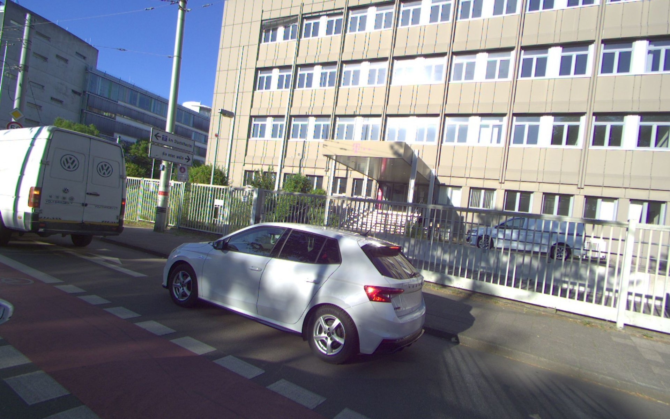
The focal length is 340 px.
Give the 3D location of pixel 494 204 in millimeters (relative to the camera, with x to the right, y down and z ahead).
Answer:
(11446, -993, 24984)

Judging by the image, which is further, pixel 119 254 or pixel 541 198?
pixel 541 198

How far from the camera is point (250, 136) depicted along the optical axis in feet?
113

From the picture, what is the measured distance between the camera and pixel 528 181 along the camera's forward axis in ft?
78.2

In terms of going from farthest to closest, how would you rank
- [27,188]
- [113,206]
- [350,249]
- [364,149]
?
[364,149]
[113,206]
[27,188]
[350,249]

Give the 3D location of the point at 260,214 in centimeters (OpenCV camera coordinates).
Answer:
(-267, -16, 1215)

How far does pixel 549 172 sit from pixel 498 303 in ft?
64.8

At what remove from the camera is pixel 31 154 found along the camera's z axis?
23.1 feet

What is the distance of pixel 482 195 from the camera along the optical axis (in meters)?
25.3

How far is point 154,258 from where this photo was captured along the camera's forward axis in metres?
8.69

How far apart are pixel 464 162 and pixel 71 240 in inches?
940

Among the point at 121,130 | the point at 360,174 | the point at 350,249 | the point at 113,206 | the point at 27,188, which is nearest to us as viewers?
the point at 350,249

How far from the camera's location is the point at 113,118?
66.8m

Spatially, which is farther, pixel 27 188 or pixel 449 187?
pixel 449 187

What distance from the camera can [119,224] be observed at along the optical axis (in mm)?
8300

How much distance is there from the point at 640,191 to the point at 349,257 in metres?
25.5

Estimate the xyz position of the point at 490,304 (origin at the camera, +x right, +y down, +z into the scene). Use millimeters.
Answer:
(3341, 1801, 7478)

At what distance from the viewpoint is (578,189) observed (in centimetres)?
2265

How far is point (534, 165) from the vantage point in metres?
23.9

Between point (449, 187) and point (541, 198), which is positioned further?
point (449, 187)

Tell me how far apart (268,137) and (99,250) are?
26224mm

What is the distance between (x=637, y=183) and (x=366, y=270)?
2546cm

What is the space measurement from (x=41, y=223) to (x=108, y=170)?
173 cm
